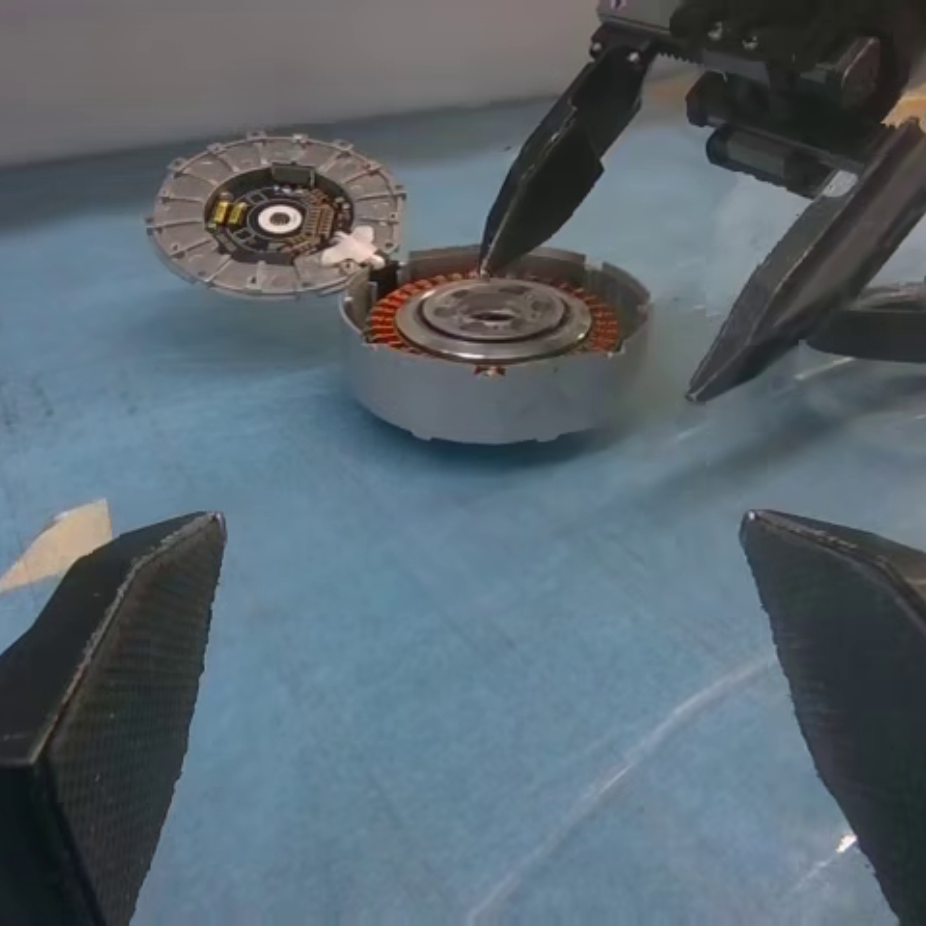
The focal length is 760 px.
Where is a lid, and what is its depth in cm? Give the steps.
Location: (267, 217)
Endpoints: (155, 211), (400, 222)
Apparent span = √((400 - 155)² + (222 - 211)²) = 245 px
Actual span ≈ 8.8 cm
Depth = focal length × actual span / apparent span = 760 × 8.8 / 245 = 27.3 cm
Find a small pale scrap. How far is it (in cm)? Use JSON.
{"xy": [78, 531], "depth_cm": 20.3}
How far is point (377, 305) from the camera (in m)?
0.246
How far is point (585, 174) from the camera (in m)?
0.232
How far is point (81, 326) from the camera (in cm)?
31.3
